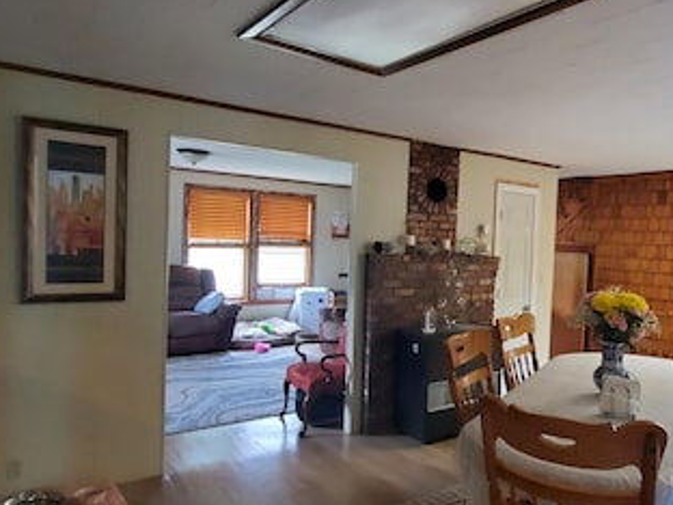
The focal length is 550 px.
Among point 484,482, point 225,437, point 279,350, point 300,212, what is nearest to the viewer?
point 484,482

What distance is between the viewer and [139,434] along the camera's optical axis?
12.1 feet

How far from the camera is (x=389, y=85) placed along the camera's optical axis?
2968 millimetres

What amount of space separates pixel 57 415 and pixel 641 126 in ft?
13.1

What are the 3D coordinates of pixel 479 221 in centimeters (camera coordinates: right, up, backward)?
(137, 29, -492)

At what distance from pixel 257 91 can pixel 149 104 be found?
0.70 metres

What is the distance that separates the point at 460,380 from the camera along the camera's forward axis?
2.43 m

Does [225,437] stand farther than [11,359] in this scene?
Yes

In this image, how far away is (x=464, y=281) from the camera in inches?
185

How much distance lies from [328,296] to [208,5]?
6.13 m

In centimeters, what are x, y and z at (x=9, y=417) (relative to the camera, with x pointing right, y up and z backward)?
(-167, -89, -337)

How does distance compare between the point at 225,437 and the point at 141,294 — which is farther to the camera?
the point at 225,437

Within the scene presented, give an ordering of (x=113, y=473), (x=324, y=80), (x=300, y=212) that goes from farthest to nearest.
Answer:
(x=300, y=212), (x=113, y=473), (x=324, y=80)

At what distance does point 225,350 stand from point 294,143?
163 inches

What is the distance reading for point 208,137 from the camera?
3.75m

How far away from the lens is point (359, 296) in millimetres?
4329

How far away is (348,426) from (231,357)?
3062 millimetres

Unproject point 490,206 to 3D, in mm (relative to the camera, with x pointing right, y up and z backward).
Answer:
(1490, 438, -4972)

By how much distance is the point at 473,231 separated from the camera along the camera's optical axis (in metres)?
4.90

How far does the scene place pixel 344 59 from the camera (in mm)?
2636

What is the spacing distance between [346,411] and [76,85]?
2.83 metres

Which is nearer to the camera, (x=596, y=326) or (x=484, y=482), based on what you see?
(x=484, y=482)

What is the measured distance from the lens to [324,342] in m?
4.81
